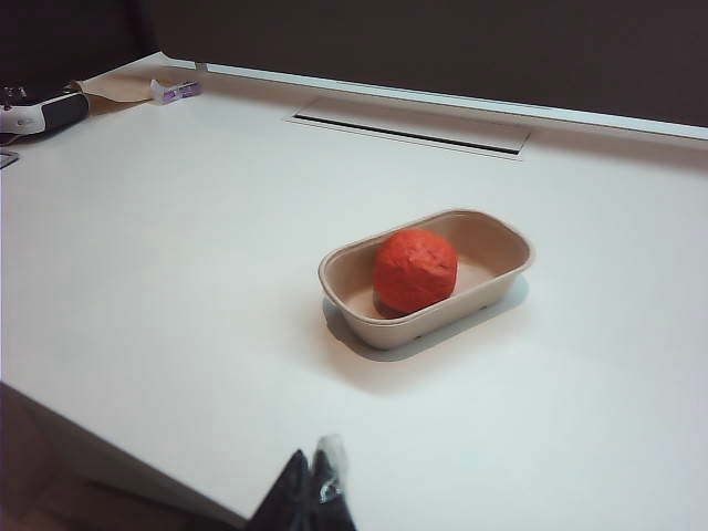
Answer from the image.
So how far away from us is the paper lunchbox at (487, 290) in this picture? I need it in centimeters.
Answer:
41.5 cm
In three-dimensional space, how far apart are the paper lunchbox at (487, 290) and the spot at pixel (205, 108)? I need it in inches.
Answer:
26.1 in
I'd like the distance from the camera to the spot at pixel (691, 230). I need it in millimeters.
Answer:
535 mm
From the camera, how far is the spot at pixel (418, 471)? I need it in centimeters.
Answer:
33.4 cm
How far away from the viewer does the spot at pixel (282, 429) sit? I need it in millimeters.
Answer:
363 mm
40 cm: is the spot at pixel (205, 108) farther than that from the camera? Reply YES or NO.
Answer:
YES
